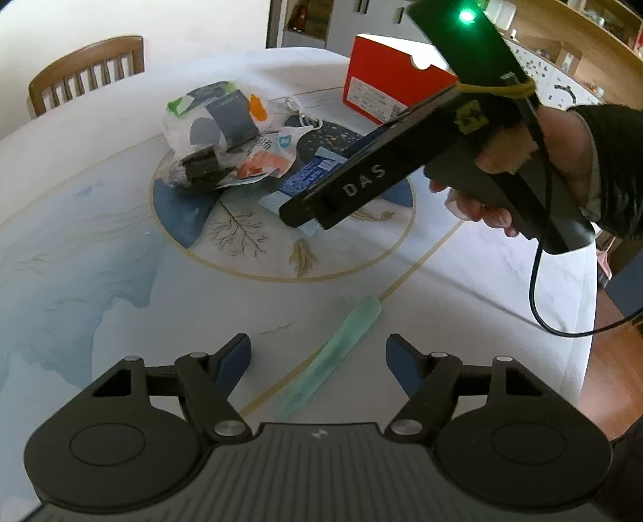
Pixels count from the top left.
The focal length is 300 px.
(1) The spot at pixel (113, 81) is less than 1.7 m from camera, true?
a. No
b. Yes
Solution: b
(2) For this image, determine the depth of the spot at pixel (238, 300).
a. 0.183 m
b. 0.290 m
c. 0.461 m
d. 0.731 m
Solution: a
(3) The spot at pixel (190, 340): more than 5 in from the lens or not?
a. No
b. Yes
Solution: b
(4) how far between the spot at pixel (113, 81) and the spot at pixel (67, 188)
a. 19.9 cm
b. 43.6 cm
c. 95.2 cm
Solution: c
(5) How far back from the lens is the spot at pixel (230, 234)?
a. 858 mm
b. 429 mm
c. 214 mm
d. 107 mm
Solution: c
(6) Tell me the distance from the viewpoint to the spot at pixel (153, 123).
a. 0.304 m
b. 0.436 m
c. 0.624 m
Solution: a
